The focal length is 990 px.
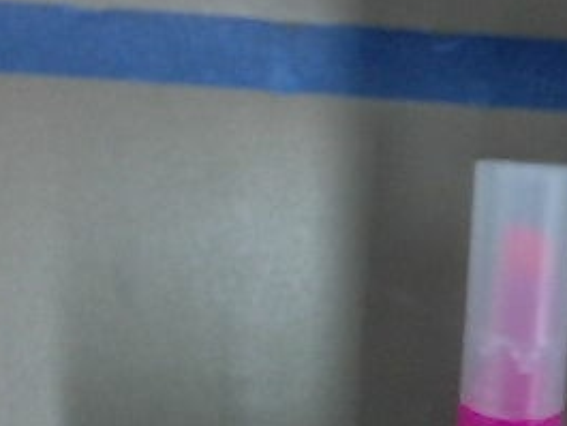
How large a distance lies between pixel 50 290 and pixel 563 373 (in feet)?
0.257

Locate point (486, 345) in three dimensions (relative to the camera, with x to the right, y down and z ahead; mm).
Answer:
(30, 19, 144)

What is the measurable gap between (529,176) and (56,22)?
0.071 metres

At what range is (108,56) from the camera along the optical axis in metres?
0.151

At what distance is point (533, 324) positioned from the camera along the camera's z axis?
0.465 ft

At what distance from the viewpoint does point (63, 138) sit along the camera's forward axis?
153 millimetres

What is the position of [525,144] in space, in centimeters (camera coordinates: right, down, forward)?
(3.6, -1.0, 14.5)

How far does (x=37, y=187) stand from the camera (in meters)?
0.154

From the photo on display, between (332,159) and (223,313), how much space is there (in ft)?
0.094

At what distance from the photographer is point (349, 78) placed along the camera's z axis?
0.484 ft

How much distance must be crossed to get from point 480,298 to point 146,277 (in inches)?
1.98

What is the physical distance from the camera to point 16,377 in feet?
0.516

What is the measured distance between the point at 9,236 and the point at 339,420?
0.184ft

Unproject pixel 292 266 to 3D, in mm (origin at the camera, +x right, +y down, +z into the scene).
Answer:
(1, 8, 151)

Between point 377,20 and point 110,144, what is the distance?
4.3 cm

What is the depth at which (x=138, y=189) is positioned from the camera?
0.153 metres

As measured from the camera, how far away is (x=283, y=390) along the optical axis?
0.501 ft

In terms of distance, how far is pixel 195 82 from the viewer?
150 mm
